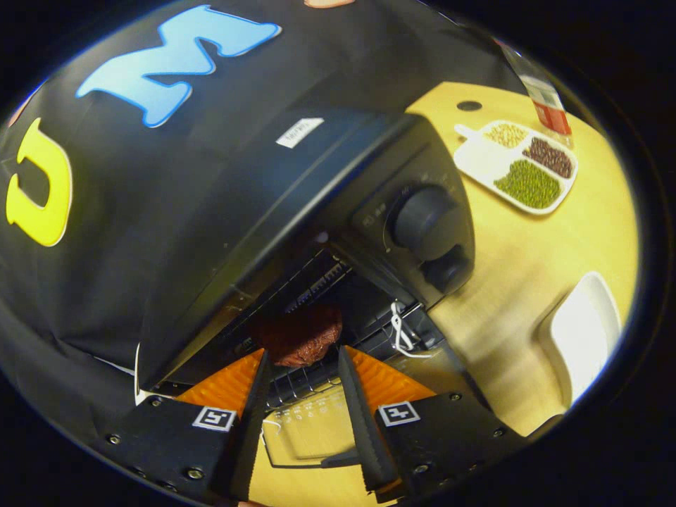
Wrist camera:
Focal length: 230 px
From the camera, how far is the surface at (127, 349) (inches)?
13.6
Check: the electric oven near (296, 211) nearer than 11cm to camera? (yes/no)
Yes
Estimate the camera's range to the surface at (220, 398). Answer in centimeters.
7.2
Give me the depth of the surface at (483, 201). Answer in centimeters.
22.2
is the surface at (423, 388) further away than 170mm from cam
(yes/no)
No
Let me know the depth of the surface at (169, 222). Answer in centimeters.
30.9
